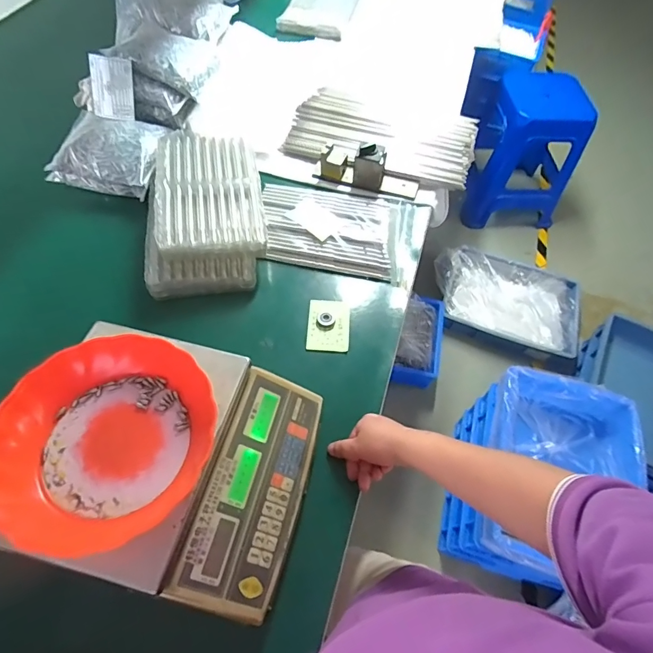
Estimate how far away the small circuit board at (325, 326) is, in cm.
67.5
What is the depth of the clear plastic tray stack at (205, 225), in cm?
73.5
